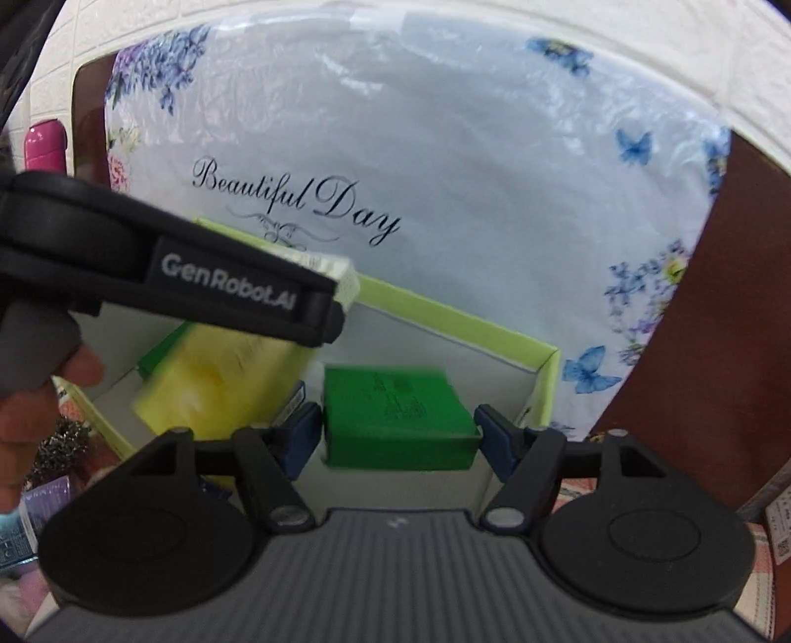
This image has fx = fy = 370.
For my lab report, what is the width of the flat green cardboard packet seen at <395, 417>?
About 5.1 centimetres

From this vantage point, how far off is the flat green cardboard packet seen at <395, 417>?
About 12.1 centimetres

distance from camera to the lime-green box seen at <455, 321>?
About 20.7 centimetres

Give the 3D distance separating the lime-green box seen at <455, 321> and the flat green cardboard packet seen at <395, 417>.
About 9.7 centimetres

